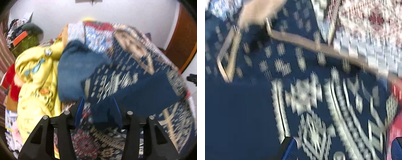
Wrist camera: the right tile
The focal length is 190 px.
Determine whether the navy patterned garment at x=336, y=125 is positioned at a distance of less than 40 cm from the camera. yes
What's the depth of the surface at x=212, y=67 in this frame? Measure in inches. 10.8
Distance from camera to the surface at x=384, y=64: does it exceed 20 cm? yes
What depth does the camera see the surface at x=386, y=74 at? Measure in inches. 9.2
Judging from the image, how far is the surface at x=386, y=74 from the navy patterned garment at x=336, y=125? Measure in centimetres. 10.9
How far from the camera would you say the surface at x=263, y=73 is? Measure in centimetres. 23.4
